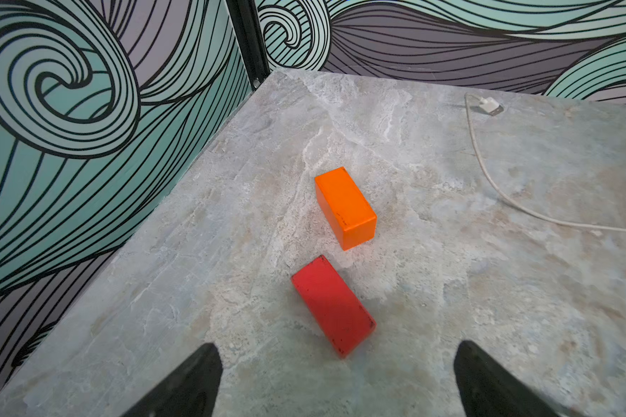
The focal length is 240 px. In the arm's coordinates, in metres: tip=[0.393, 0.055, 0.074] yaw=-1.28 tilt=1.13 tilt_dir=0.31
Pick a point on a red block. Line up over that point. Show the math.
Red block: at (346, 322)
Spot straight below the gripper: (341, 376)
Offset right in the picture ≈ 0.004 m
Offset up in the picture ≈ 0.027 m
Picture right, in the arm's axes = (cos(yaw), sin(yaw)) = (cos(-1.28), sin(-1.28)) = (0.287, -0.958)
Picture up, in the arm's axes = (-sin(yaw), cos(yaw)) = (0.958, 0.287)
Move = offset right × picture right + offset up × picture up = 0.004 × (0.287, -0.958) + 0.027 × (0.958, 0.287) = (0.027, 0.004) m
Target = tip + move = (0.393, 0.055) + (0.027, 0.004) = (0.420, 0.059) m
Length of the move = √(0.027² + 0.004²) = 0.027 m
Lined up to begin with (within 0.02 m)? 0.027 ≥ 0.02, so no
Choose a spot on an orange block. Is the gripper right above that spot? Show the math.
Orange block: at (344, 205)
Spot straight below the gripper: (341, 376)
Offset right in the picture ≈ 0.004 m
Offset up in the picture ≈ 0.105 m
Picture right, in the arm's axes = (cos(yaw), sin(yaw)) = (cos(-1.28), sin(-1.28)) = (0.287, -0.958)
Picture up, in the arm's axes = (-sin(yaw), cos(yaw)) = (0.958, 0.287)
Move = offset right × picture right + offset up × picture up = 0.004 × (0.287, -0.958) + 0.105 × (0.958, 0.287) = (0.102, 0.026) m
Target = tip + move = (0.393, 0.055) + (0.102, 0.026) = (0.495, 0.081) m
Length of the move = √(0.102² + 0.026²) = 0.105 m
Lined up (within 0.02 m)? 0.105 ≥ 0.02, so no
